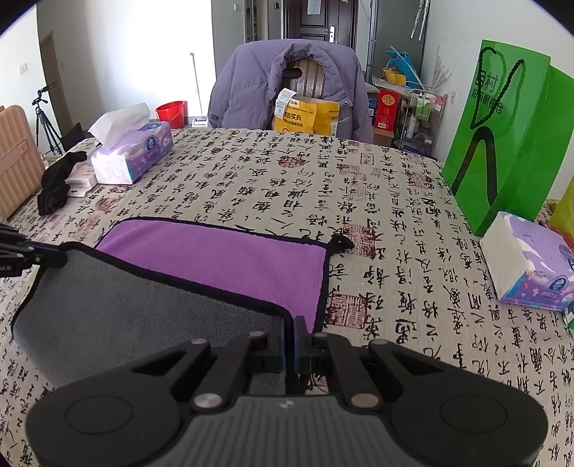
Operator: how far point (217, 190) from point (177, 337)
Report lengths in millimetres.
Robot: It's about 245mm.
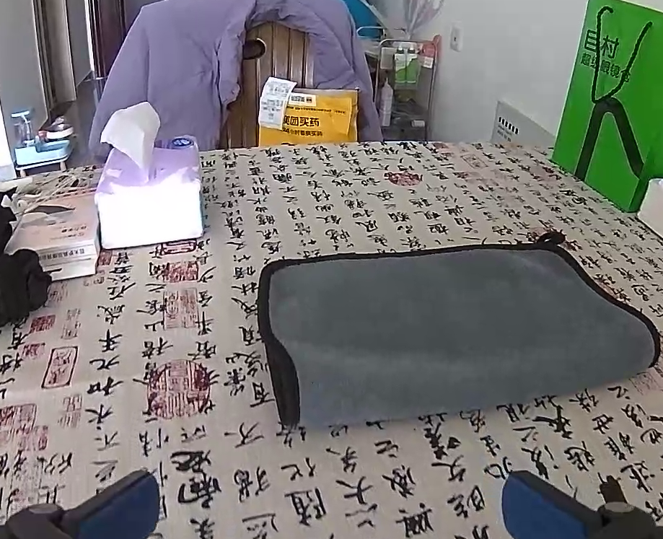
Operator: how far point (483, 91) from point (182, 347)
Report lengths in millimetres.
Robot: It's about 1652mm.
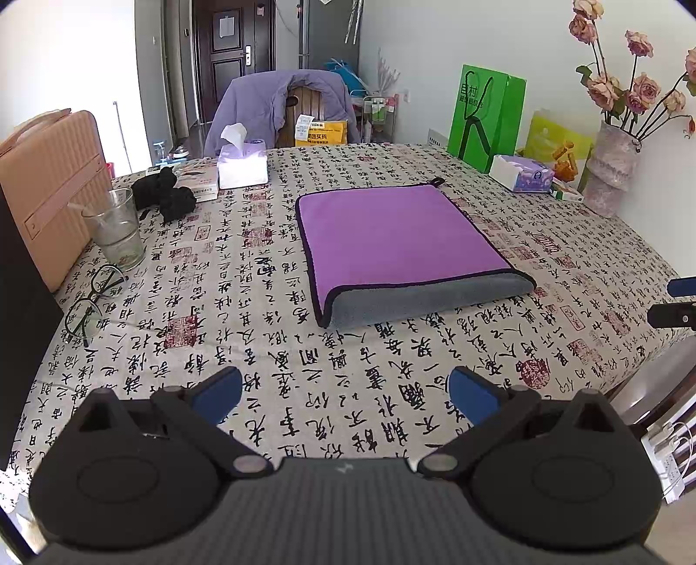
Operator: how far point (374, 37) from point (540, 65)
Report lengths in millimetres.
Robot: It's about 2062mm.
